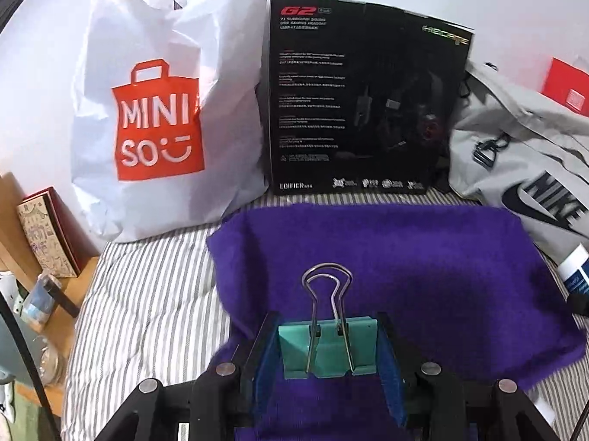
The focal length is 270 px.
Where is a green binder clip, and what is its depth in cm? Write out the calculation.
Location: (330, 347)
Endpoints: (281, 324), (368, 316)
Size in the image = sqrt((368 - 281)^2 + (324 - 316)^2) = 87 px
Physical size ≈ 3.7 cm
Distance from the camera = focal length * physical size / size in the image = 270 * 3.7 / 87 = 11.5 cm
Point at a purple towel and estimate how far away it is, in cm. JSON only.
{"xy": [462, 283], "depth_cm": 25.0}
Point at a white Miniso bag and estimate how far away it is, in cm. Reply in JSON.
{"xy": [166, 131], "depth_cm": 16.4}
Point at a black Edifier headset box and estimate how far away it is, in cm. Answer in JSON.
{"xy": [366, 80], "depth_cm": 22.4}
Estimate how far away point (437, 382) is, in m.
0.07
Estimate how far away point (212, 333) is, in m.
0.20
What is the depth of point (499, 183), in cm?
28.1
